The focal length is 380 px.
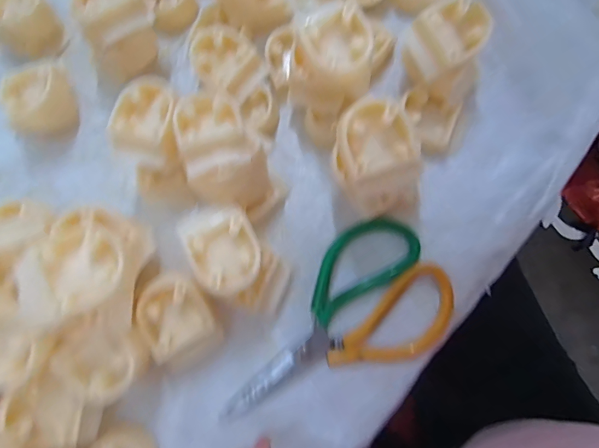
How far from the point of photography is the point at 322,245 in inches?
12.65

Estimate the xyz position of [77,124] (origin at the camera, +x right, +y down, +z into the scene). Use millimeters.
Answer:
(-200, -90, 335)

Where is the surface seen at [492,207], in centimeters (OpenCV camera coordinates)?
(15.8, -1.4, 31.9)

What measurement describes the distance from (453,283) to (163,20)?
1.109 ft

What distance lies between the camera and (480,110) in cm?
33.2

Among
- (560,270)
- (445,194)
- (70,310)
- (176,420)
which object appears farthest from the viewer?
(560,270)

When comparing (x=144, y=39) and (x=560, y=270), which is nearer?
(x=144, y=39)

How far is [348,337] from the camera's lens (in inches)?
11.82

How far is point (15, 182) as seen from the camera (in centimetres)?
32.5

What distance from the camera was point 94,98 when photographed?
0.341 m

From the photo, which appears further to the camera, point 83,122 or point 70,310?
point 83,122

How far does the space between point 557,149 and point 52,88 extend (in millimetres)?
426

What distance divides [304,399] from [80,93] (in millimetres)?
325

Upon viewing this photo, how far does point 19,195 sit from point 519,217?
1.369ft

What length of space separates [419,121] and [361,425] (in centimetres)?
23.9

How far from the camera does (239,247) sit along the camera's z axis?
0.264 metres

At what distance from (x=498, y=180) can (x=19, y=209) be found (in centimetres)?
37.9

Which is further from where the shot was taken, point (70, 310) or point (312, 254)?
point (312, 254)

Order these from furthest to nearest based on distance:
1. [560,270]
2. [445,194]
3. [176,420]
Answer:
[560,270]
[445,194]
[176,420]

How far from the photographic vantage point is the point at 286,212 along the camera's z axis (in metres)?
0.322

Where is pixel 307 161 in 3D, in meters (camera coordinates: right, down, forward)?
(0.006, -0.053, 0.327)

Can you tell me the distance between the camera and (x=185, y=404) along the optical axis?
29.0 centimetres

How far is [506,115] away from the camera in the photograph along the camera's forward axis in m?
0.333
